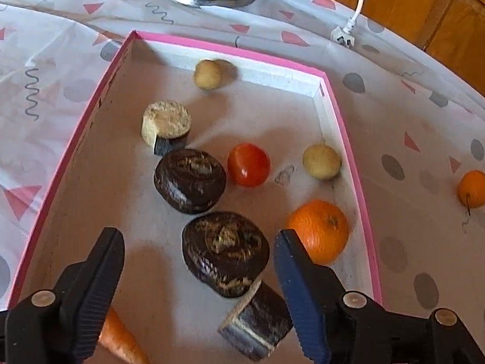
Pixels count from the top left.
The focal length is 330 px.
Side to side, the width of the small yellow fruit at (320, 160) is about 29 mm.
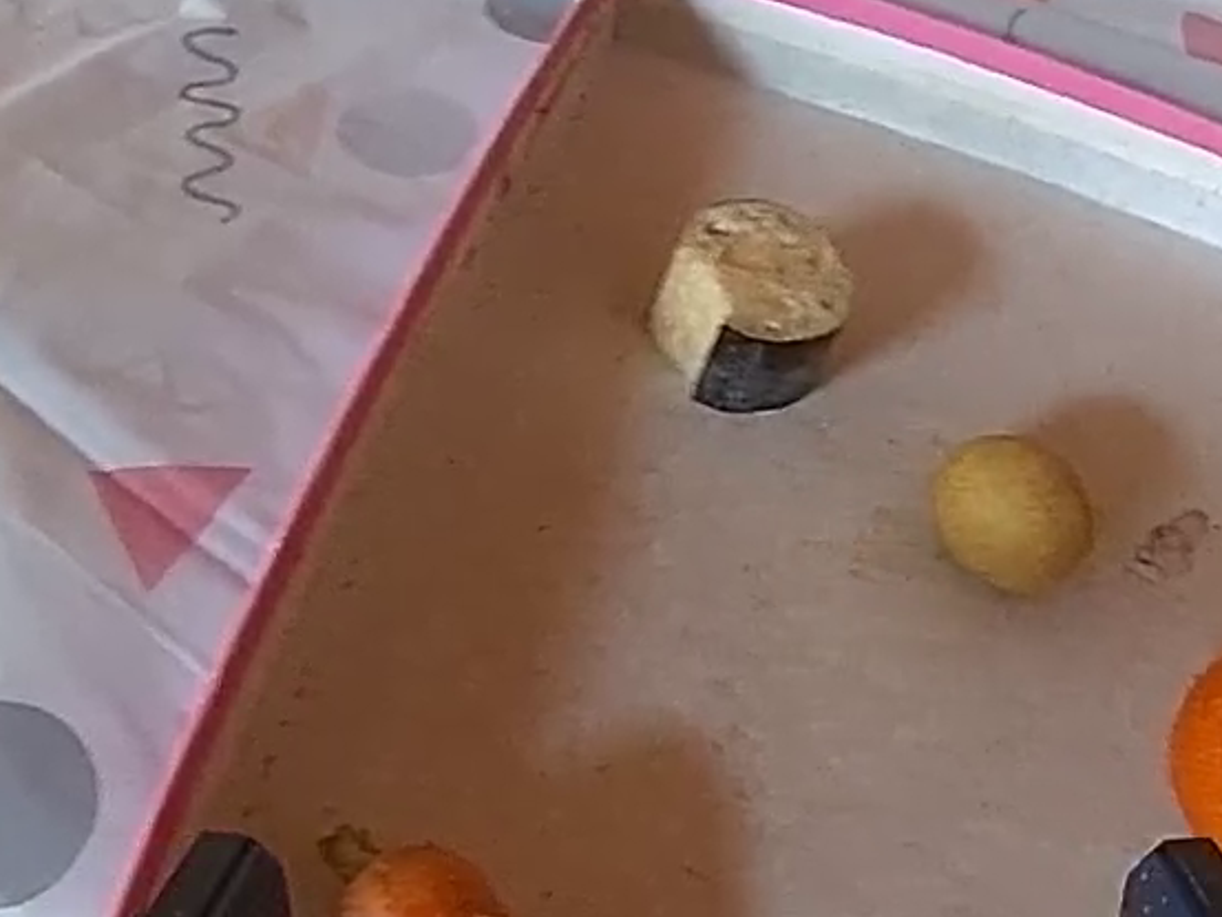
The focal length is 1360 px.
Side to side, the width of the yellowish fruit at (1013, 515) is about 28 mm.
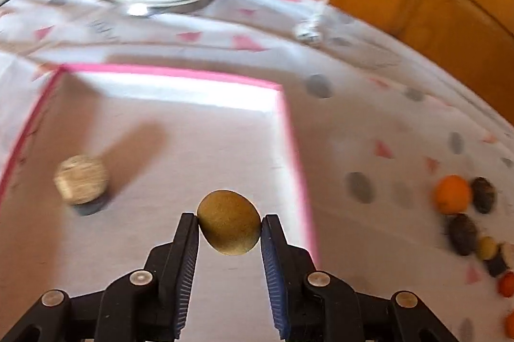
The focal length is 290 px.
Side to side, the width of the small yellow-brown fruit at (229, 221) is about 23 mm.
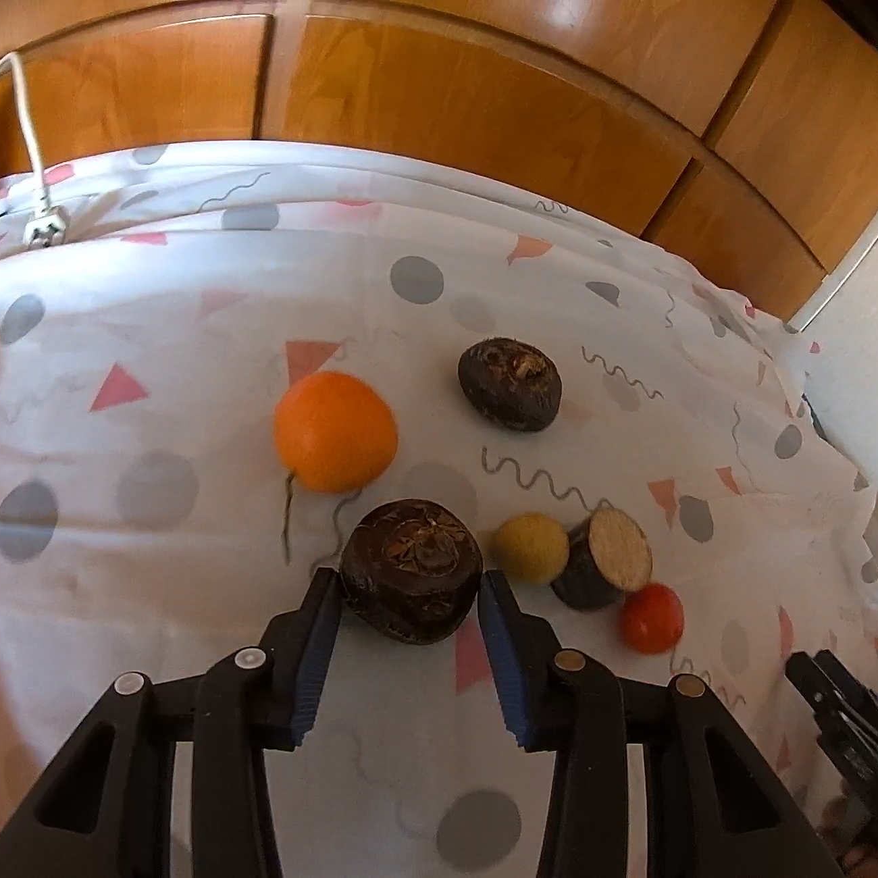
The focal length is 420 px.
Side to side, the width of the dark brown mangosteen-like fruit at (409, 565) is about 39 mm.
